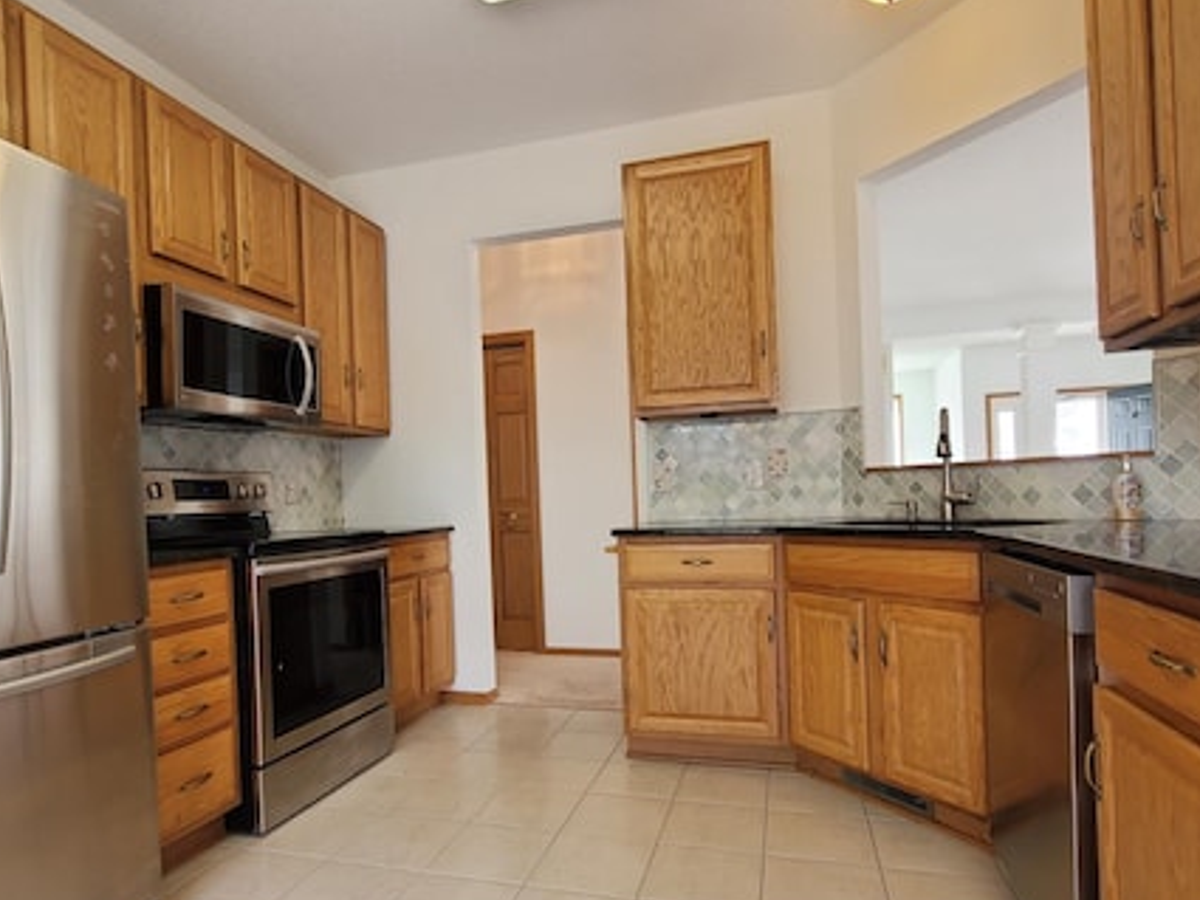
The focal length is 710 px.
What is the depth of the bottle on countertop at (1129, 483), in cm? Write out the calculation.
Endpoints: (1125, 454), (1129, 521)
Real size ≈ 19.7 cm
Size in pixels = √((1129 - 1125)² + (521 - 454)²) = 67 px
Distance = focal length × real size / size in pixels = 710 × 19.7 / 67 = 208.8 cm
